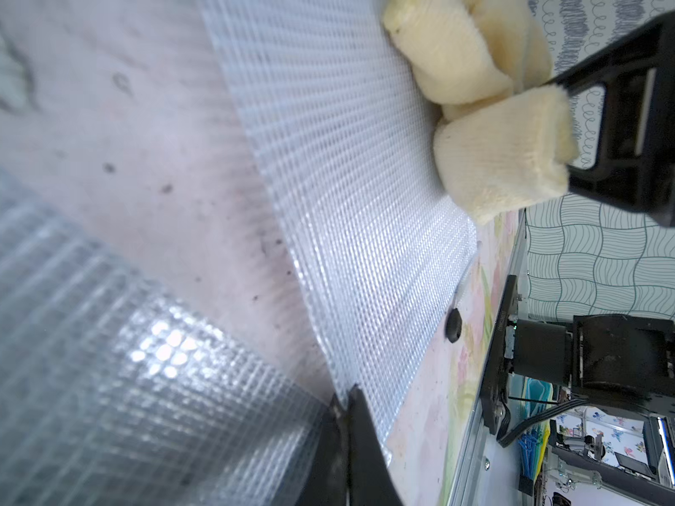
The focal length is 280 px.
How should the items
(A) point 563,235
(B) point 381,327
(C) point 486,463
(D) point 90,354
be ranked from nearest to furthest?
(D) point 90,354 → (B) point 381,327 → (C) point 486,463 → (A) point 563,235

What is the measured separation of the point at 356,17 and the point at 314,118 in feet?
0.134

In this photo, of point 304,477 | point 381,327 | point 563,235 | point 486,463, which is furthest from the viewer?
point 563,235

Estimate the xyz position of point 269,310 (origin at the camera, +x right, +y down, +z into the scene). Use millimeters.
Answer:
(-16, 13, 69)

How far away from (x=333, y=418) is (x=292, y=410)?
0.012 meters

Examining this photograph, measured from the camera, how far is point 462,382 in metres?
0.219

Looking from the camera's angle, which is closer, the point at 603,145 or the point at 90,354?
the point at 90,354

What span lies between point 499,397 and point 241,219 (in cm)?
33.0

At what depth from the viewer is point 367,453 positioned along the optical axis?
6.9 centimetres

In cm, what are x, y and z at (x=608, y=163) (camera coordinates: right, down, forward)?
(11.3, -3.5, 11.3)

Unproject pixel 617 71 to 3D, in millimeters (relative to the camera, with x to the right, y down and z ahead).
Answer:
(112, -68, 107)

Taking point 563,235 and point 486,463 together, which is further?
point 563,235

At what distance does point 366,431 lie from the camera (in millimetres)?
75

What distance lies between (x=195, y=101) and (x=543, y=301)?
2.350ft

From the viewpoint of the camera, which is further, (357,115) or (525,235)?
(525,235)

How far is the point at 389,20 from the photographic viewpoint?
0.099 m

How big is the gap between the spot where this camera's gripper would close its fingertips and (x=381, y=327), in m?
0.029

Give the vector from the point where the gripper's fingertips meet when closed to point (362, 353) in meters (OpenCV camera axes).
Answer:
(0.005, -0.015, 0.005)

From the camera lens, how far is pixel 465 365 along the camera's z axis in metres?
0.224

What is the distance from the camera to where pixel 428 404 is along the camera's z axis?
0.165 metres

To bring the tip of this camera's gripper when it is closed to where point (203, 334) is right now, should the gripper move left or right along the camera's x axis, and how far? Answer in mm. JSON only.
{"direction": "left", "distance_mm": 31}

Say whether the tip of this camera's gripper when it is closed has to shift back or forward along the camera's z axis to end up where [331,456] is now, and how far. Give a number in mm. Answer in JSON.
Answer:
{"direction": "back", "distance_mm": 28}

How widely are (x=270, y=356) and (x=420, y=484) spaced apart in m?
0.147

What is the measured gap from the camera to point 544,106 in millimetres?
102

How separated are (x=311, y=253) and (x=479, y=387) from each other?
0.860ft

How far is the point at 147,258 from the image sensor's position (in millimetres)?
50

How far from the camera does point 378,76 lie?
0.099 m
